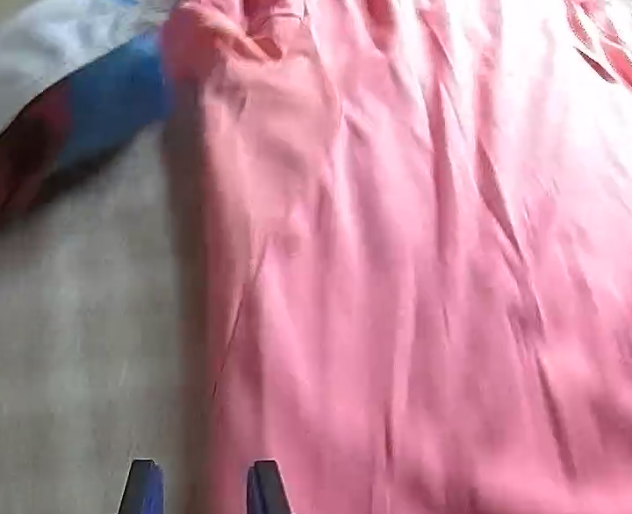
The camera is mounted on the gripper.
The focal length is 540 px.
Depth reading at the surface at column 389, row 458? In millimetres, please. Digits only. 174
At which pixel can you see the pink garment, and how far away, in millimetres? column 458, row 232, 227 mm
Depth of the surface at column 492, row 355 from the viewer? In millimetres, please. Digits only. 203
